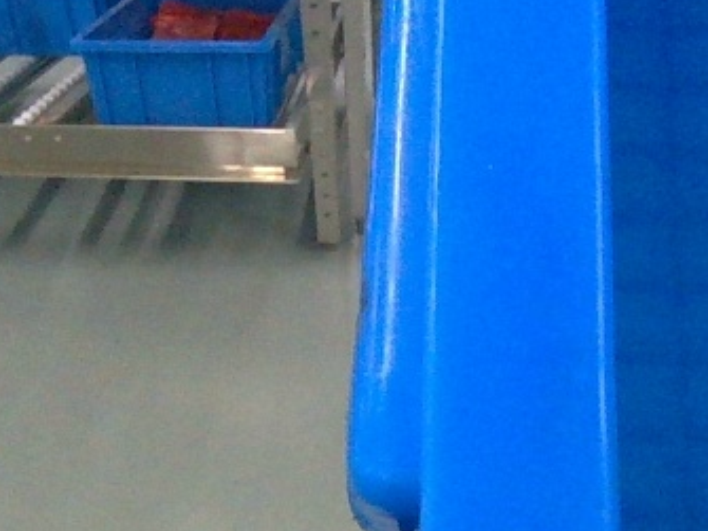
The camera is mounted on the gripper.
- What is the distance between the camera and point (218, 70), in metres? Tell me briefly.
- 1.52 meters, roughly.
- From where this photo was taken, how far away is point (421, 263), in metres? Answer in a sentence.
- It's about 0.07 meters away.
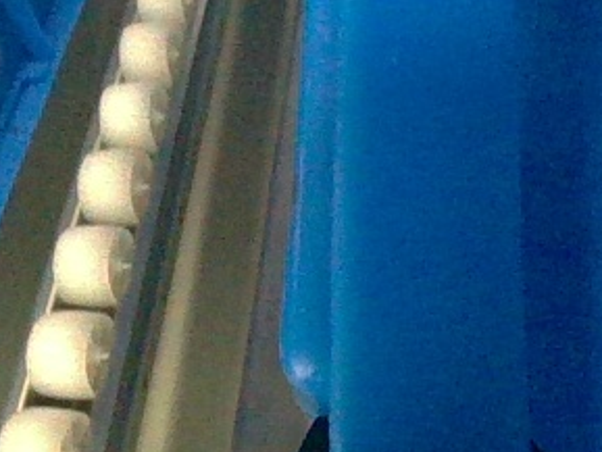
- What is the distance between the camera and point (369, 203), in metres? Tell me briefly.
- 0.07 meters, roughly.
- From where this photo was taken, how far away is point (600, 428), in metres? Answer in a sentence.
- It's about 0.21 meters away.
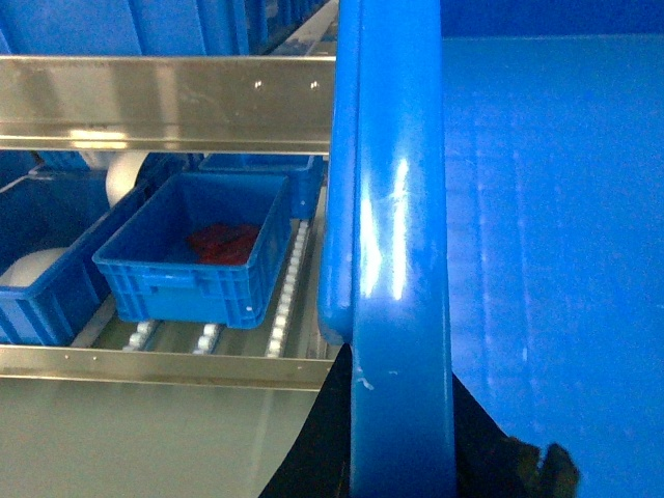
- What is the distance between the camera and point (535, 268), in metres? Tell me briefly.
- 0.23 meters, roughly.
- From where this photo was taken, how far away is point (221, 279), in metres? Answer in a sentence.
- It's about 0.79 meters away.
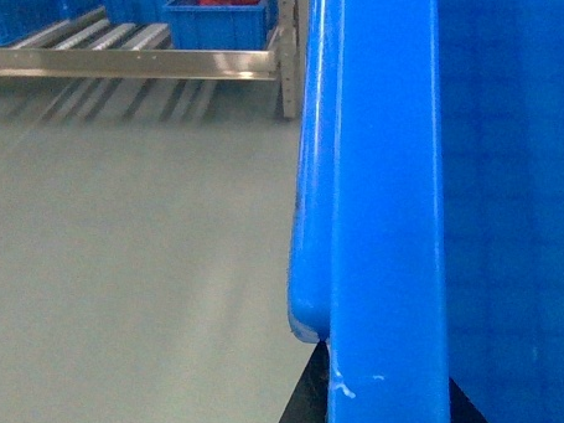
- What is the distance between the camera and point (373, 418), in metres? Tell me briefly.
- 0.06 meters, roughly.
- From where this photo was taken, how far away is point (552, 173), in metres? Answer in a sentence.
- It's about 0.23 meters away.
